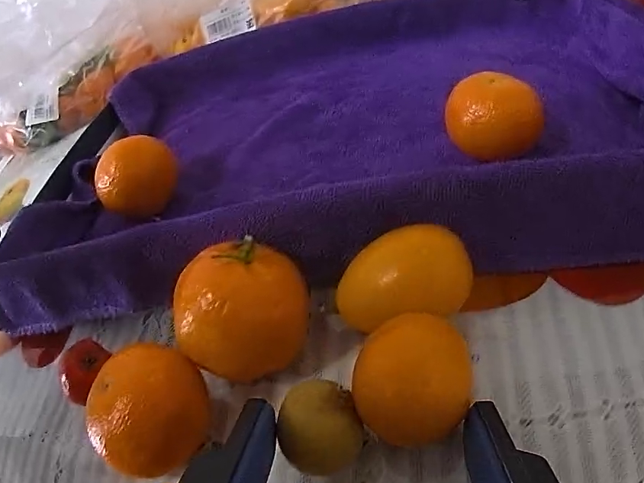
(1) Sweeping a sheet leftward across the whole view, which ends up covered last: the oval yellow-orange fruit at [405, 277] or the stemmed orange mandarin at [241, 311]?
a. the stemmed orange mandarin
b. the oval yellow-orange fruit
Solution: a.
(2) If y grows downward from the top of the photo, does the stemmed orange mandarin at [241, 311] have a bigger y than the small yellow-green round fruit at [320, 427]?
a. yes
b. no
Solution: b.
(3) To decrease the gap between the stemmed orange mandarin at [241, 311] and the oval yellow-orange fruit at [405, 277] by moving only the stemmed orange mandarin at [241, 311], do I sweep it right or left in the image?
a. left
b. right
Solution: b.
